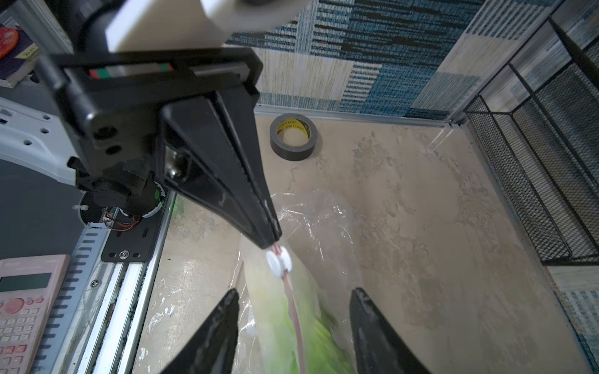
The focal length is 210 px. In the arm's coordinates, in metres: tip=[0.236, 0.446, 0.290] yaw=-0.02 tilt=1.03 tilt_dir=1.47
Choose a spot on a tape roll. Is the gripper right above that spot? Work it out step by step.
Tape roll: at (294, 153)
Where the gripper would land: (273, 320)
Gap right in the picture ~ 0.025 m
Gap up in the picture ~ 0.285 m
Picture right, in the arm's axes = (cos(yaw), sin(yaw)) = (cos(-0.02), sin(-0.02)) = (1.000, -0.020)
Picture up, in the arm's axes = (-sin(yaw), cos(yaw)) = (0.020, 1.000)
Move = gap right * picture right + gap up * picture up = 0.025 * (1.000, -0.020) + 0.285 * (0.020, 1.000) = (0.031, 0.284) m
Goal = tip + move = (0.236, 0.446) + (0.031, 0.284) = (0.267, 0.730) m
Length of the move = sqrt(0.031**2 + 0.284**2) = 0.286 m
Lined up (within 0.02 m)? 0.286 >= 0.02, so no
